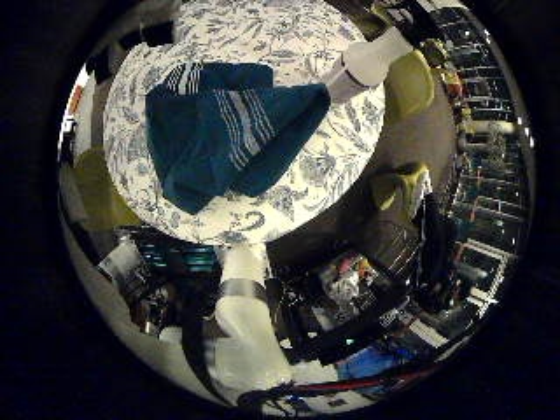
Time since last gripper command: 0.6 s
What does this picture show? A fisheye view shows pale robot arms at a round floral-covered table with a striped teal cloth on it, in a cluttered room.
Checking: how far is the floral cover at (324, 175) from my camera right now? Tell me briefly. Estimated at 11.7 inches.
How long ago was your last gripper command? 0.6 s
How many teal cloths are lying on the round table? One cloth
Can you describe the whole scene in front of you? A round table with a white, dark-patterned floral covering has a teal striped cloth lying on it, and pale robot arms reach in from the lower side and the upper right. Yellow-green chairs stand around the table. The surrounding room looks cluttered, with assorted items below the table and crowded racks or shelves along the right.
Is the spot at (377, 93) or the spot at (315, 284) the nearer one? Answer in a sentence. It's the spot at (377, 93).
